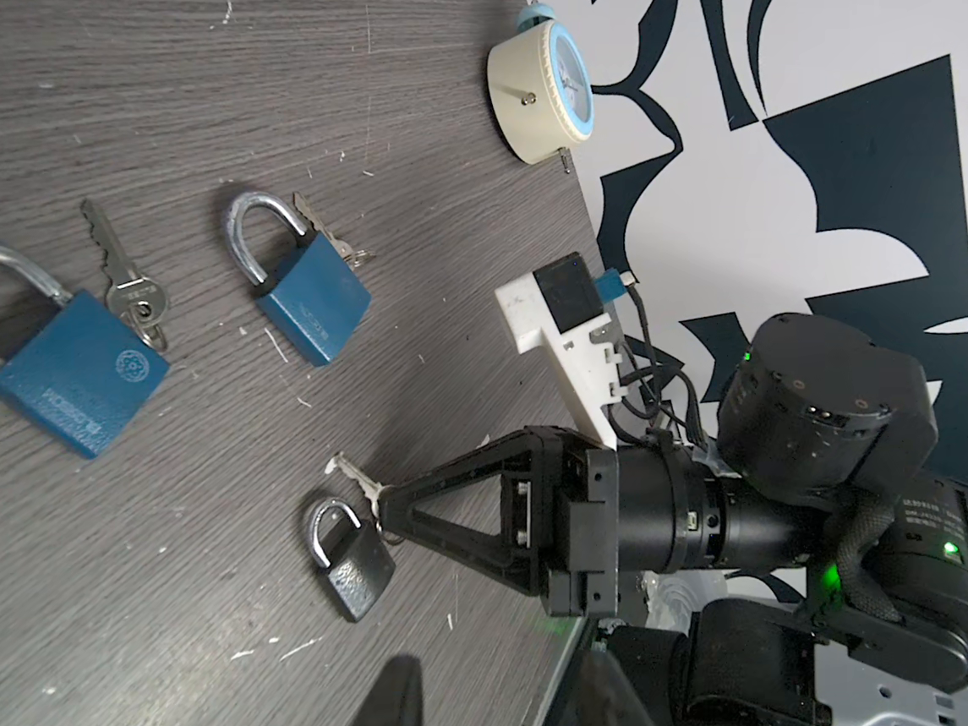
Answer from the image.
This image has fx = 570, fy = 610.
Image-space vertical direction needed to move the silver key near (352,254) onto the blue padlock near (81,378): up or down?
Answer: down
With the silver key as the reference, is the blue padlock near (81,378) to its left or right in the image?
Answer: left
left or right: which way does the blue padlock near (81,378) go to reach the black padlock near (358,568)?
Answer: right
